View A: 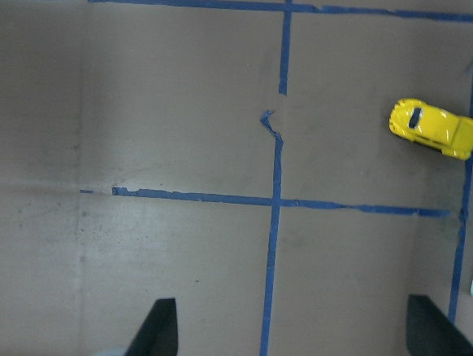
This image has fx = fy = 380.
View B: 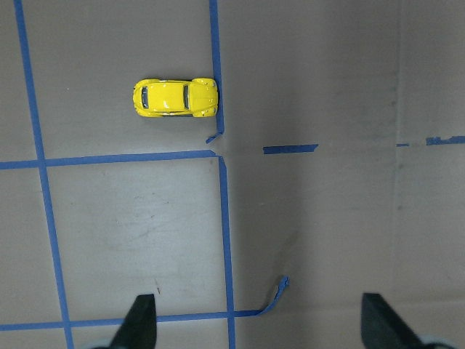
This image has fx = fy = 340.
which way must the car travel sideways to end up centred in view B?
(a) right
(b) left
(a) right
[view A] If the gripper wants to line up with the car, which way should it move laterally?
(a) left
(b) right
(b) right
